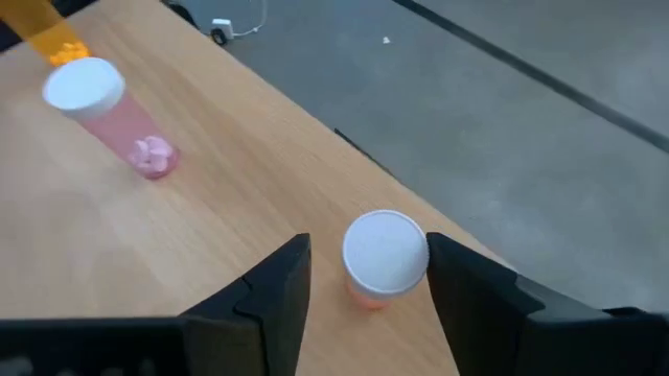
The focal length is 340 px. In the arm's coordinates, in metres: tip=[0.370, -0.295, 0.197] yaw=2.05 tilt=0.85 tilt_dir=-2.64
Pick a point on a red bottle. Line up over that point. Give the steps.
Red bottle: at (384, 257)
Spot straight below the gripper: (373, 245)
Gap right in the picture ≈ 0.003 m
Gap up in the picture ≈ -0.006 m
Picture right, in the arm's axes = (cos(yaw), sin(yaw)) = (cos(2.05), sin(2.05)) = (-0.461, 0.887)
Picture up, in the arm's axes = (-sin(yaw), cos(yaw)) = (-0.887, -0.461)
Move = gap right * picture right + gap up * picture up = 0.003 * (-0.461, 0.887) + (-0.006) * (-0.887, -0.461) = (0.004, 0.005) m
Goal = tip + move = (0.370, -0.295) + (0.004, 0.005) = (0.374, -0.290) m
Length of the move = sqrt(0.004^2 + 0.005^2) = 0.006 m
Already lined up (within 0.02 m)? 0.006 < 0.02, so yes
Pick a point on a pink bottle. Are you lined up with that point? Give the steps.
Pink bottle: at (106, 109)
Spot straight below the gripper: (373, 245)
Gap right in the picture ≈ -0.101 m
Gap up in the picture ≈ 0.053 m
Picture right, in the arm's axes = (cos(yaw), sin(yaw)) = (cos(2.05), sin(2.05)) = (-0.461, 0.887)
Picture up, in the arm's axes = (-sin(yaw), cos(yaw)) = (-0.887, -0.461)
Move = gap right * picture right + gap up * picture up = -0.101 * (-0.461, 0.887) + 0.053 * (-0.887, -0.461) = (0.000, -0.114) m
Goal = tip + move = (0.370, -0.295) + (0.000, -0.114) = (0.370, -0.409) m
Length of the move = sqrt(0.000^2 + (-0.114)^2) = 0.114 m
Lined up (within 0.02 m)? 0.114 >= 0.02, so no
